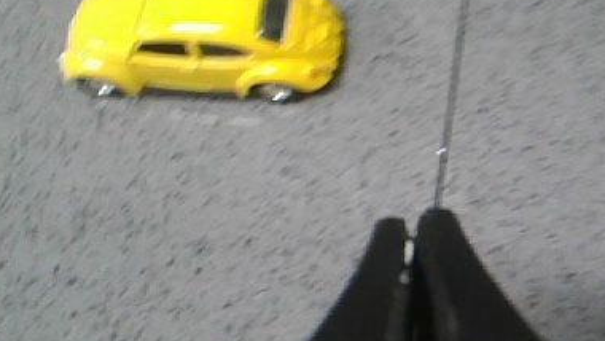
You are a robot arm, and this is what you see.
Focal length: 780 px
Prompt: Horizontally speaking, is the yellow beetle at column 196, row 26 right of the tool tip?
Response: No

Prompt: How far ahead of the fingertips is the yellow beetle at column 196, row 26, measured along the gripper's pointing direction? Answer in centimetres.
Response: ~17.1 centimetres

